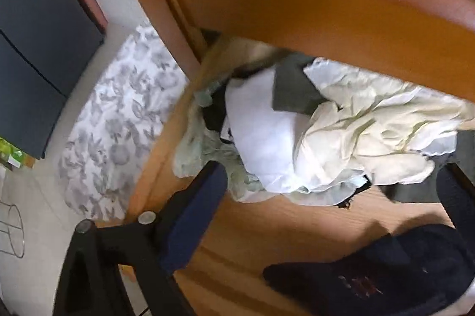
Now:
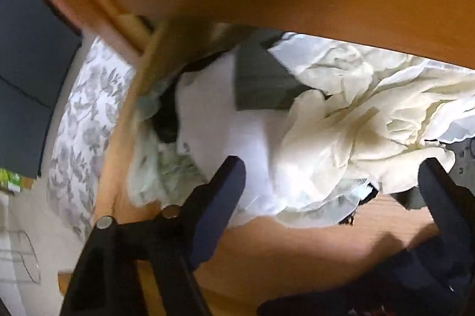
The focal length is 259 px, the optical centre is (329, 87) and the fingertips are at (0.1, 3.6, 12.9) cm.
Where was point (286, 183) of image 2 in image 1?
[303, 167]
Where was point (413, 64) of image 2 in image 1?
[406, 91]
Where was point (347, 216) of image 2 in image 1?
[345, 200]
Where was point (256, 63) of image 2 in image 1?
[292, 78]
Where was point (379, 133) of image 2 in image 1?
[375, 137]
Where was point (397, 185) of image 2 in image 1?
[385, 179]
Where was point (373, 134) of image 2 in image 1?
[371, 137]
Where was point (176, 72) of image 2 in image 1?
[226, 77]
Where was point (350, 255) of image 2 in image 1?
[345, 236]
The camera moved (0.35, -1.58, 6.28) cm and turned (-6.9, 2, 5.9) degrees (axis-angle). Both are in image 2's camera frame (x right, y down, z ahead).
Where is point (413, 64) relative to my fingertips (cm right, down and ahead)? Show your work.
In image 1: (406, 91)
Lens distortion: small
With the camera's turn undone = (406, 91) rotated by (6.9, -2, -5.9) degrees = (395, 52)
Shift in x = 395 - 413 = -18 px
Pixels from centre = 395 - 329 = 66 px
Depth = (focal length · move right - pixels from centre · move ahead) / shift = (259 · 0.35 - 66 · 6.28) / (-18) = (90.65 - 414.48) / (-18) = -323.83 / (-18) = 18.0 cm
Right of the camera ≈ 6.0 cm
Down from the camera ≈ -1.7 cm
Offset = (right, down, depth) - fingertips = (6.0, -1.7, 18.0) - (0.1, 3.6, 12.9) = (5.9, -5.3, 5.1) cm
Is that point where the fingertips would close? no
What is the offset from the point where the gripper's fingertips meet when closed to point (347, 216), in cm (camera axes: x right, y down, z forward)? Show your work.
In image 1: (345, 200)
Lens distortion: large, but it has little effect on this depth
With the camera's turn undone = (345, 200) rotated by (6.9, -2, -5.9) degrees = (345, 163)
Shift in y = 163 - 216 = -53 px
Pixels from centre = 163 - 87 = 76 px
Depth = (focal length · move down - pixels from centre · move ahead) / shift = (259 · (-1.58) - 76 · 6.28) / (-53) = (-409.22 - 477.28) / (-53) = -886.5 / (-53) = 16.7 cm
Right of the camera ≈ 1.3 cm
Down from the camera ≈ 9.1 cm
Offset = (right, down, depth) - fingertips = (1.3, 9.1, 16.7) - (0.1, 3.6, 12.9) = (1.2, 5.5, 3.8) cm
Is that point where the fingertips would close? no
